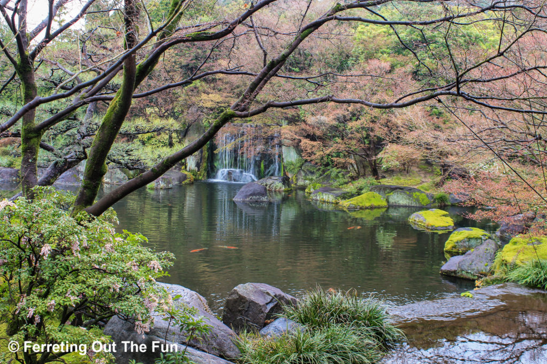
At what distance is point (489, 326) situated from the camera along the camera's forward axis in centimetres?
533

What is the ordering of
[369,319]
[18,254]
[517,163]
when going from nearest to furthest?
[18,254] → [369,319] → [517,163]

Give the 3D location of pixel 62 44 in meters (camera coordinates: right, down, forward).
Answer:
(-4.78, -3.13, 8.63)

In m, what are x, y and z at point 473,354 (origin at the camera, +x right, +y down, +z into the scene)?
(2.40, 2.07, 4.57)

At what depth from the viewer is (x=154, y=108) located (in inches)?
1029

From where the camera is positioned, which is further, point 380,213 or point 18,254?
point 380,213

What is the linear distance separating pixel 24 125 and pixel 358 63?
1943cm

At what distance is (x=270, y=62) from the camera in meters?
4.29

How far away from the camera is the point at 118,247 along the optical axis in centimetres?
323

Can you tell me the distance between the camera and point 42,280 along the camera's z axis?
9.53 feet

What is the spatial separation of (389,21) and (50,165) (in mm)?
5604

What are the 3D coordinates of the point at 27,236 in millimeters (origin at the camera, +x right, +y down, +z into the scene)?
(-1795, 398, 2771)

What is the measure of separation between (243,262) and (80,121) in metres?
4.95

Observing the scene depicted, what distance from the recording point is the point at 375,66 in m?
19.0

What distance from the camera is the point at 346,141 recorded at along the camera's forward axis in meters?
20.3

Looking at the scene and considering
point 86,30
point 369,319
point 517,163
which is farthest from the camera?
point 517,163

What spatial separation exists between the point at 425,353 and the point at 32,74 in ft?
20.5

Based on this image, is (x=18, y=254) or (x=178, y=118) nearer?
(x=18, y=254)

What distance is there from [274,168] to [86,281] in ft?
82.5

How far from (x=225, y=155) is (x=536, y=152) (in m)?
23.3

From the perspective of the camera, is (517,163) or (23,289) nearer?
(23,289)

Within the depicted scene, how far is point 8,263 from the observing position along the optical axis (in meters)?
2.83

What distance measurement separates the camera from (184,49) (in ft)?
80.8
